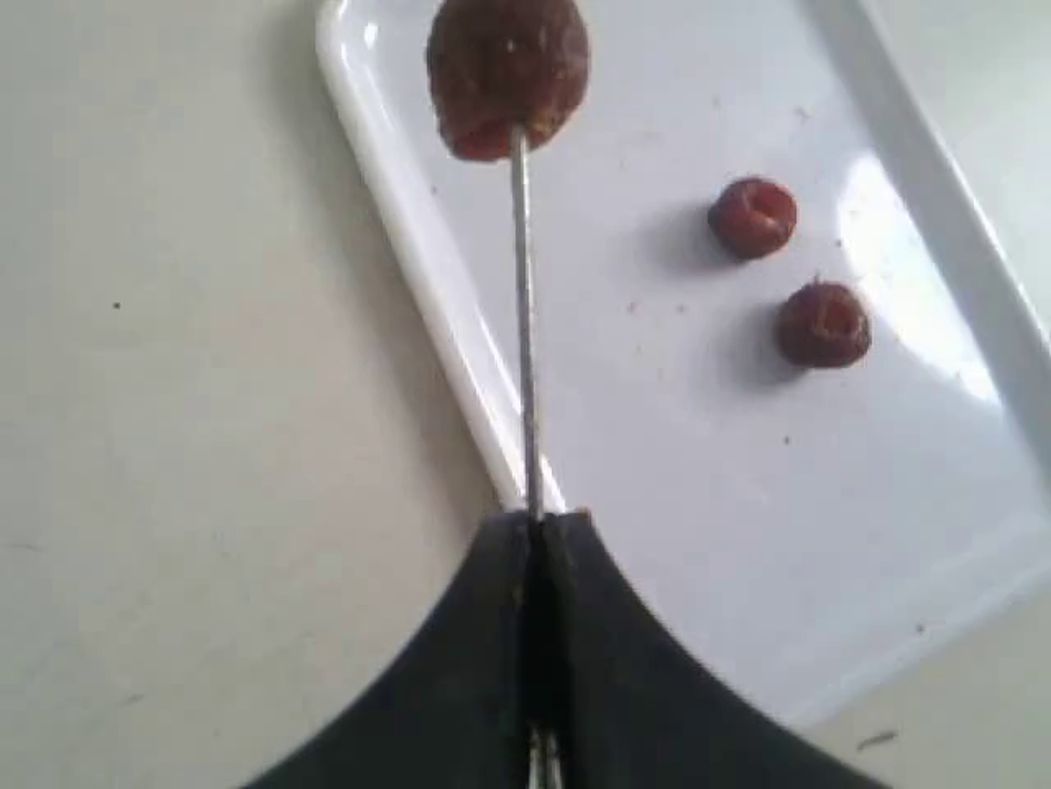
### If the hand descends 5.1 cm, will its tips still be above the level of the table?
yes

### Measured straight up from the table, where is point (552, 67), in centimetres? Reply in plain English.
It's 13.8 cm up.

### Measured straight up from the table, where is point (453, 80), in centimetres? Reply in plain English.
It's 13.2 cm up.

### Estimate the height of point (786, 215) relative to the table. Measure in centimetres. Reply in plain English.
Its height is 2.1 cm.

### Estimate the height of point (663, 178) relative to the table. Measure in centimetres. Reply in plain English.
It's 0.0 cm up.

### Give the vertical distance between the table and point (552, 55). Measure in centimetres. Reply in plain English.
Its height is 13.8 cm.

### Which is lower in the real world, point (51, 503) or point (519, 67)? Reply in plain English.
It's point (51, 503).

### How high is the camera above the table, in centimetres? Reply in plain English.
The camera is at 22.8 cm.

